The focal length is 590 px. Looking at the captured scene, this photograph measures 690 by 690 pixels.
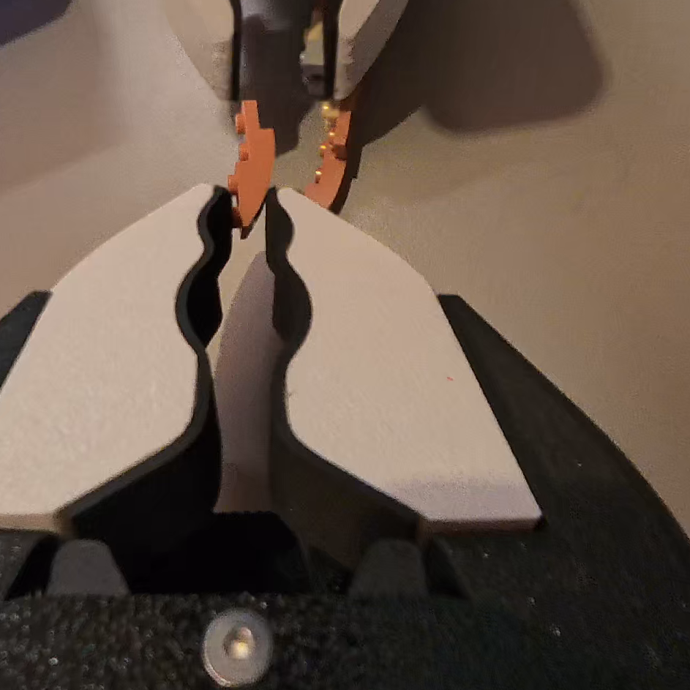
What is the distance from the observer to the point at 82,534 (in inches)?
2.48

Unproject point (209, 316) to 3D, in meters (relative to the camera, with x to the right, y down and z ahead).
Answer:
(-0.026, -0.006, 0.105)

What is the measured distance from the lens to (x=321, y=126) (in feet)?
0.559

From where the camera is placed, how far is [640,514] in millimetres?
74

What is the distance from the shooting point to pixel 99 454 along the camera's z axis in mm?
68

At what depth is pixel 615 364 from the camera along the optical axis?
157 millimetres

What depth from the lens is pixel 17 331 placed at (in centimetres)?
7.9

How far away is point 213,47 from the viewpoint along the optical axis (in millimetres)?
128

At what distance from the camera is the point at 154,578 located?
0.506ft

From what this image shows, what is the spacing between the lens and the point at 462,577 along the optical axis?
6.5 centimetres
